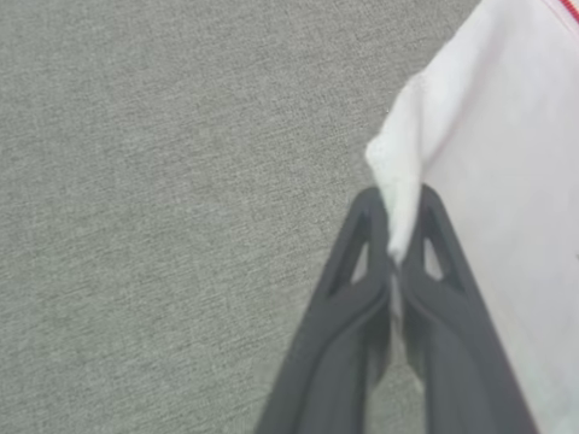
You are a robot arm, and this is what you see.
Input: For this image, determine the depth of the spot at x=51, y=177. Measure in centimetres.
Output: Approximately 26.4 cm.
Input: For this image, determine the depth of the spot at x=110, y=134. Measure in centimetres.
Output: Approximately 26.7 cm.
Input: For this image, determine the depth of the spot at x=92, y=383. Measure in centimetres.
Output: Approximately 22.7 cm.
